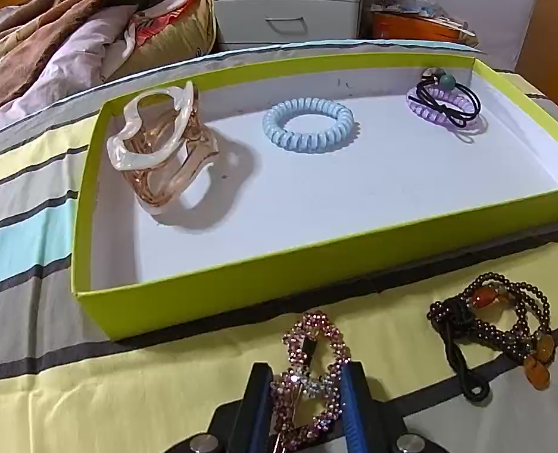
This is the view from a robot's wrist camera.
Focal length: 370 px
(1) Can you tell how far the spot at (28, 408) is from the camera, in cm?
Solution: 11
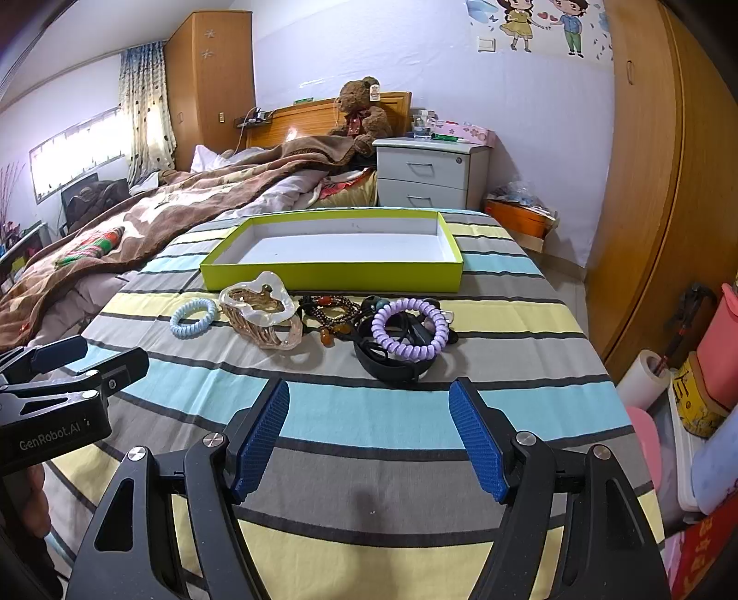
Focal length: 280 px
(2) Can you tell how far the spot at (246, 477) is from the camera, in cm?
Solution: 7
